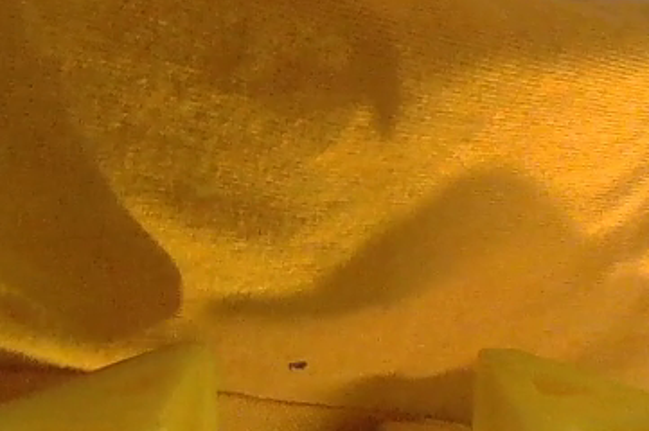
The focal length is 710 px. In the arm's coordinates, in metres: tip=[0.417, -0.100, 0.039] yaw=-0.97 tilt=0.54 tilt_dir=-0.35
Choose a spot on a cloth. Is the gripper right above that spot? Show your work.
Cloth: pixel (99, 108)
Where the gripper would land: (315, 350)
Error right in the picture ≈ -0.028 m
Error up in the picture ≈ 0.037 m
Picture right, in the arm's axes = (cos(yaw), sin(yaw)) = (cos(-0.97), sin(-0.97)) = (0.565, -0.825)
Picture up, in the arm's axes = (-sin(yaw), cos(yaw)) = (0.825, 0.565)
Move = error right × picture right + error up × picture up = -0.028 × (0.565, -0.825) + 0.037 × (0.825, 0.565) = (0.015, 0.044) m
Goal = tip + move = (0.417, -0.100) + (0.015, 0.044) = (0.432, -0.056) m
Length of the move = √(0.015² + 0.044²) = 0.046 m
Lined up (within 0.02 m)? 0.046 ≥ 0.02, so no
